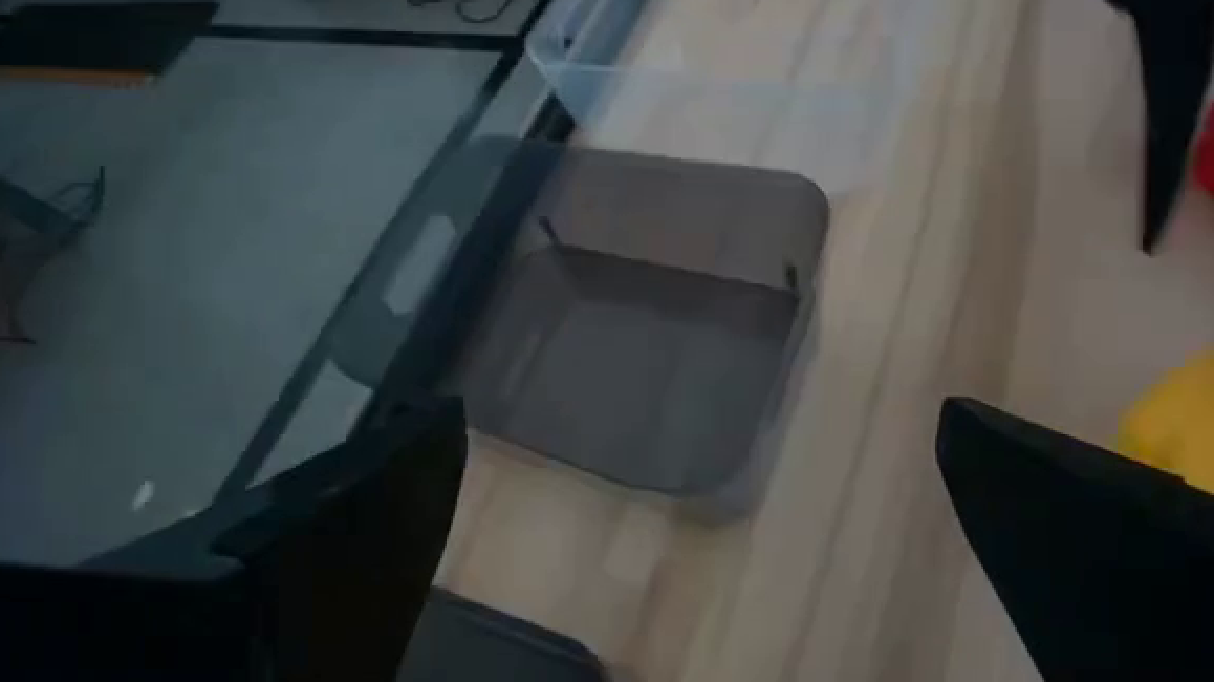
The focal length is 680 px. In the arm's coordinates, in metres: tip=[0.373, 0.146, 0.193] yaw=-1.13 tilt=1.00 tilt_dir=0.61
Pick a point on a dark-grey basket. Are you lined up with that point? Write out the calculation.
Dark-grey basket: at (648, 351)
Where the gripper would land if it went straight down: (812, 648)
Gap right in the picture ≈ -0.063 m
Gap up in the picture ≈ 0.139 m
Picture right, in the arm's axes = (cos(yaw), sin(yaw)) = (cos(-1.13), sin(-1.13)) = (0.427, -0.904)
Picture up, in the arm's axes = (-sin(yaw), cos(yaw)) = (0.904, 0.427)
Move = gap right × picture right + gap up × picture up = -0.063 × (0.427, -0.904) + 0.139 × (0.904, 0.427) = (0.099, 0.116) m
Goal = tip + move = (0.373, 0.146) + (0.099, 0.116) = (0.472, 0.262) m
Distance to move = √(0.099² + 0.116²) = 0.153 m
Lined up (within 0.02 m)? 0.153 ≥ 0.02, so no
